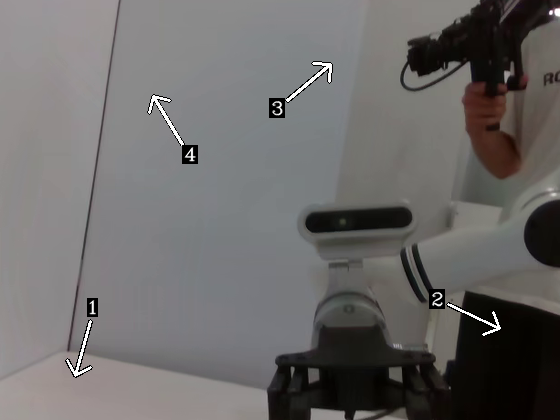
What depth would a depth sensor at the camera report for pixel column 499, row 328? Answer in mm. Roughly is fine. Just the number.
1046
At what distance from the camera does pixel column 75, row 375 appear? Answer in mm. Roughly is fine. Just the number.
782
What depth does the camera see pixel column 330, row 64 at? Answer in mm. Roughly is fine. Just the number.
881
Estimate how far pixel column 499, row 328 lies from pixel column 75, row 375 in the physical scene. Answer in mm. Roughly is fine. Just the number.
742
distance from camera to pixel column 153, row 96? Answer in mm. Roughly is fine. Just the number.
867
